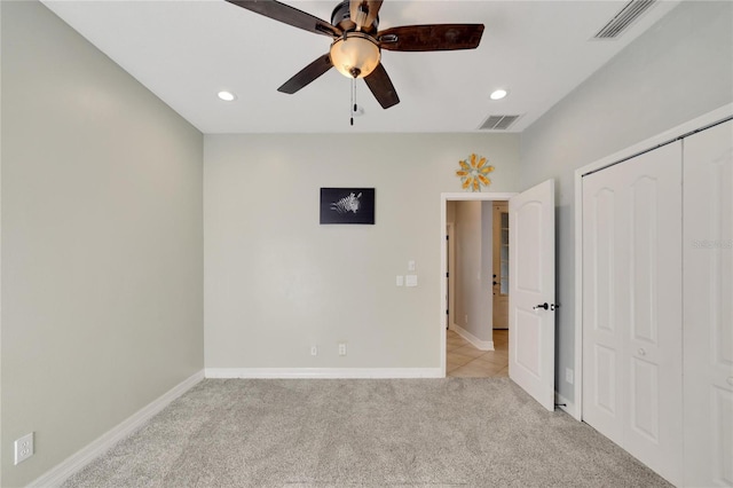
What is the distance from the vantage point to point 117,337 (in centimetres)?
219

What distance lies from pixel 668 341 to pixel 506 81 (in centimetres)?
207

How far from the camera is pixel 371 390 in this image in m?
2.99

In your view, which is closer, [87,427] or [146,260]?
[87,427]

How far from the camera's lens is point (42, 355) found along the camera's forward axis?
168cm

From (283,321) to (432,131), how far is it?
8.90 ft

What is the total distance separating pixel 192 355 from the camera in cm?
310

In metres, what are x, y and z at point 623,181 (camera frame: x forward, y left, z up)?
(2.02, -1.76, 0.43)

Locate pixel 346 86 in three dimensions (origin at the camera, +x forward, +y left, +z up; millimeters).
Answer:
(2381, 162, 1270)

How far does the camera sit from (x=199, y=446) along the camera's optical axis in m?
2.11

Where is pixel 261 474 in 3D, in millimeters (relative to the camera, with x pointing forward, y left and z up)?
(1839, 653, -1438)

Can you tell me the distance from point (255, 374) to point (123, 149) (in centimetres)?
249

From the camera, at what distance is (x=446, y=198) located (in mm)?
3346

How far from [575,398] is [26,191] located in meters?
3.99

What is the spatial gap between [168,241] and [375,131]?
7.80ft

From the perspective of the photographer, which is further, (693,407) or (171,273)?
(171,273)

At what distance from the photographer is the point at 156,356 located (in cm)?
259

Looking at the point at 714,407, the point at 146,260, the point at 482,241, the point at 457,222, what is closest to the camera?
the point at 714,407

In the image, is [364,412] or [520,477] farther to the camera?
[364,412]

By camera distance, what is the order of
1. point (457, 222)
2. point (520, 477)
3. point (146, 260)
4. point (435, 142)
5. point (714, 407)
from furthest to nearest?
point (457, 222) → point (435, 142) → point (146, 260) → point (520, 477) → point (714, 407)

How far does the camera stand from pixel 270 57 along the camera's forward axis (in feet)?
6.79

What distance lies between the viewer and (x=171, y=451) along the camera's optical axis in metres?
2.05

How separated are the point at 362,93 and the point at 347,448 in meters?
2.76
